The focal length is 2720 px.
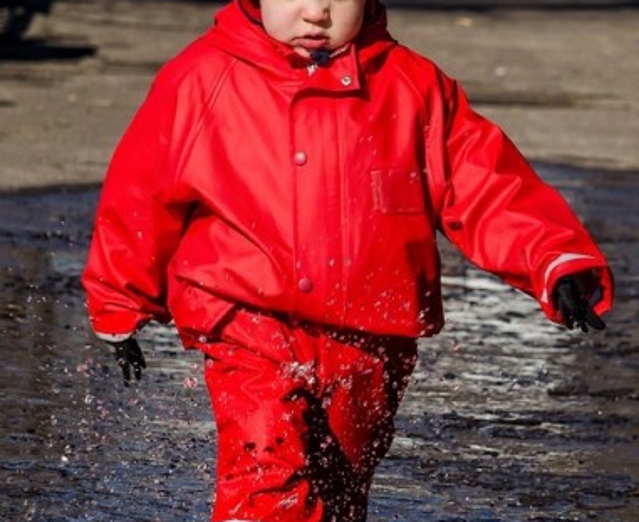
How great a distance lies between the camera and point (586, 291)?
4.63 m

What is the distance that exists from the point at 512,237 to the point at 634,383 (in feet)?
9.95

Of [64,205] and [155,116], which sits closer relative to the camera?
[155,116]

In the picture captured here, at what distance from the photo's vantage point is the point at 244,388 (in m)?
4.73

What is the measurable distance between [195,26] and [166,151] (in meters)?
15.4

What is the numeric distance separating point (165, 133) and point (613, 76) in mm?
12651

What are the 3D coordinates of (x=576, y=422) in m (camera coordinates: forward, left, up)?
(7.10, -0.67, -0.42)

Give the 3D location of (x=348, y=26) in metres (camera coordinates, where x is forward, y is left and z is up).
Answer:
(4.76, -0.05, 0.41)

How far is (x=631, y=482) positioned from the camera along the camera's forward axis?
6.38 m

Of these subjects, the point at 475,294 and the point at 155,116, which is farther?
the point at 475,294

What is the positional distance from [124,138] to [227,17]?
0.93ft

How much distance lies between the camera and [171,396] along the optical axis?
722cm

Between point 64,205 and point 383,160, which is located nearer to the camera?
point 383,160

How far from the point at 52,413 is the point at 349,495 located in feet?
6.91

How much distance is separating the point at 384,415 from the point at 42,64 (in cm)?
1191

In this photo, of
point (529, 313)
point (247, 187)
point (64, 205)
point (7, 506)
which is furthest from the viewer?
point (64, 205)

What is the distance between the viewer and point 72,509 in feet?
19.1

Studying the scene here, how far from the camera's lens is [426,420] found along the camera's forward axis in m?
7.03

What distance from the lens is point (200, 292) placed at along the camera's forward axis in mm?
4790

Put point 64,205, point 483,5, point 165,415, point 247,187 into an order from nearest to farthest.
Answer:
1. point 247,187
2. point 165,415
3. point 64,205
4. point 483,5

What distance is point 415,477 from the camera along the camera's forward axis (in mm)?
6329

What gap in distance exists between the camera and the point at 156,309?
4901 millimetres

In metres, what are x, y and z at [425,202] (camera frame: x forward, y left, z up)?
(4.81, -0.19, 0.10)
